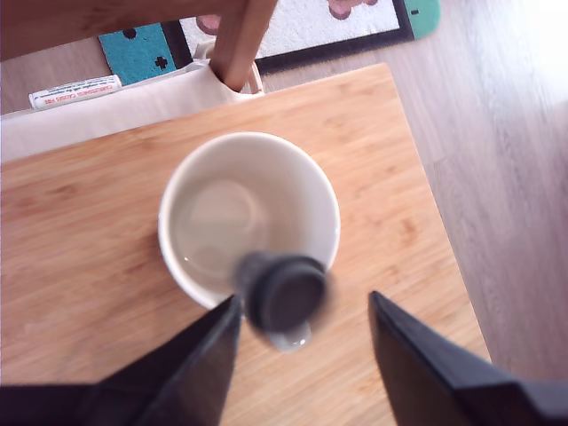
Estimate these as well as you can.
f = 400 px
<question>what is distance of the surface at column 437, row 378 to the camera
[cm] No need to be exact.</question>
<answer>Somewhere near 8 cm.</answer>
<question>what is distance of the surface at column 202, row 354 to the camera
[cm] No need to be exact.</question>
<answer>Somewhere near 10 cm.</answer>
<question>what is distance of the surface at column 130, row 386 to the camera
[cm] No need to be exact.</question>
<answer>Somewhere near 8 cm.</answer>
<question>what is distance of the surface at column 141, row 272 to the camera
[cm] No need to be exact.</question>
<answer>Somewhere near 23 cm.</answer>
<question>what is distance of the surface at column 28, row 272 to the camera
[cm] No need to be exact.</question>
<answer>Somewhere near 21 cm.</answer>
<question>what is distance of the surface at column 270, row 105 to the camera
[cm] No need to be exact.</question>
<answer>Somewhere near 27 cm.</answer>
